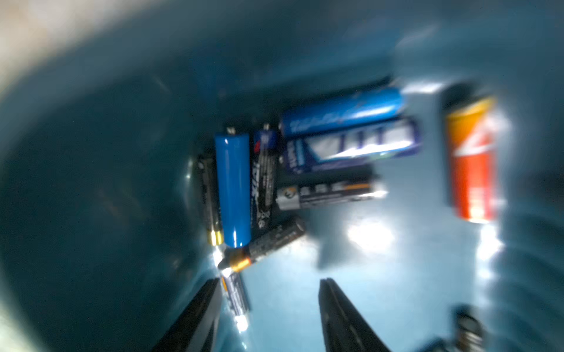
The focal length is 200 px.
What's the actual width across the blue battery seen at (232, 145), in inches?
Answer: 0.5
